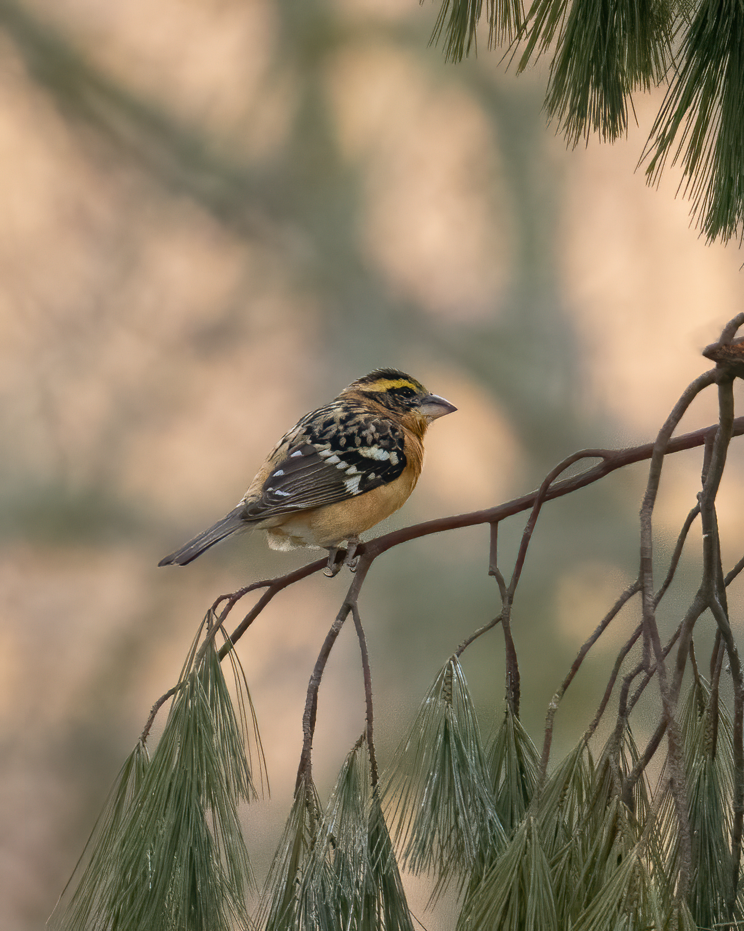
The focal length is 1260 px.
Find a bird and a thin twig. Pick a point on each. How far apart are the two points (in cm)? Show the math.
Bird: at (337, 472), depth ≈ 67.1 cm
Thin twig: at (319, 670), depth ≈ 54.3 cm
Offset across the image ≈ 8.5 cm
Depth offset = 67.1 - 54.3 = 12.8 cm
Total distance = √(offset across the image² + depth offset²) = √(8.5² + 12.8²) = 15.4 cm
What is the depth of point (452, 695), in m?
0.575
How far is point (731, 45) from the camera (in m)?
0.534
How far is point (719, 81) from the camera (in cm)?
54.3
